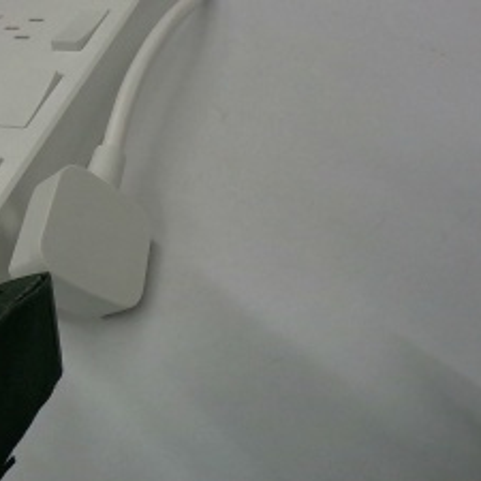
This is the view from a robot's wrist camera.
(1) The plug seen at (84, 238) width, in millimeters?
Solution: I'd estimate 36 millimeters.
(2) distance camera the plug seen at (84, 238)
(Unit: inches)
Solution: About 5.0 inches.
